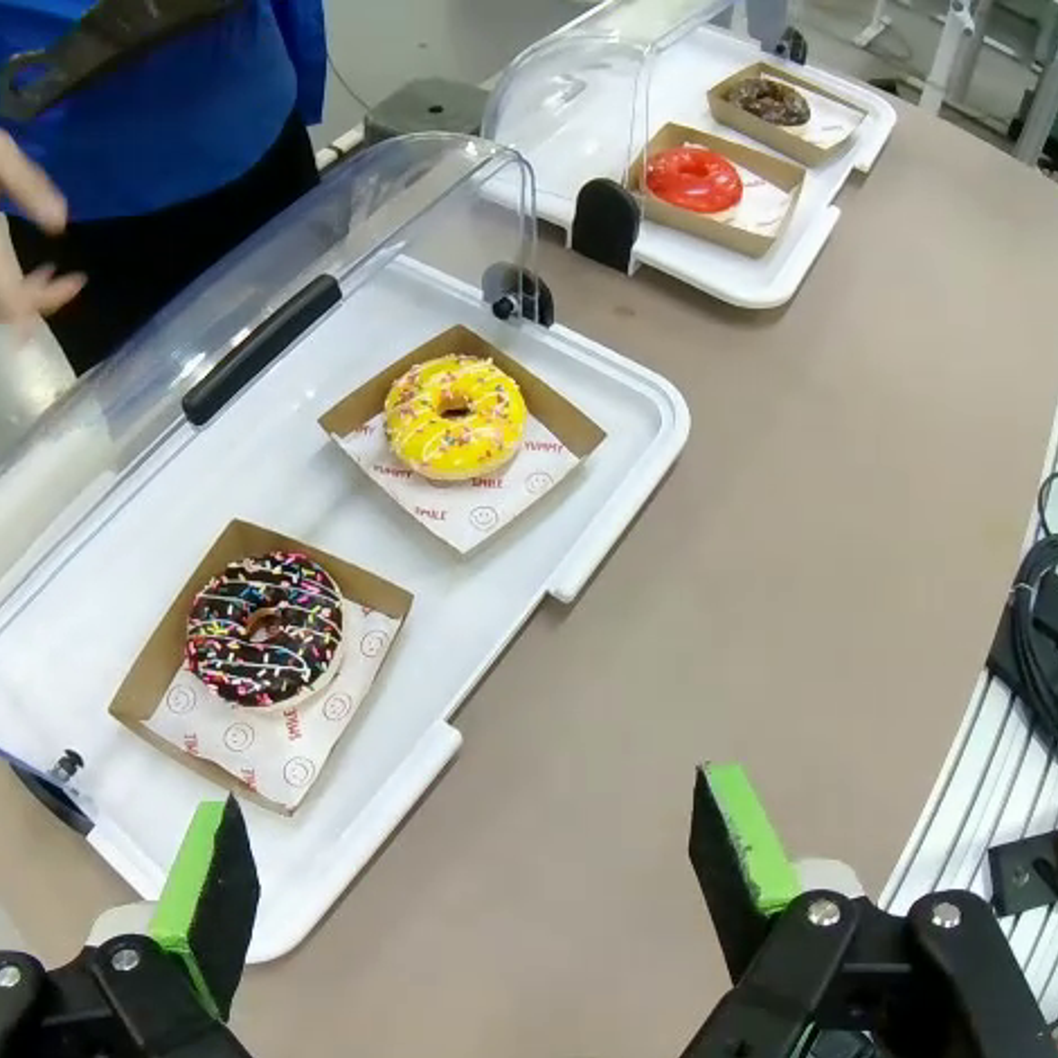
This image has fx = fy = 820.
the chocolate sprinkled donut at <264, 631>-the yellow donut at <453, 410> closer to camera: chocolate sprinkled donut
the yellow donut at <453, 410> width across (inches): 3.5
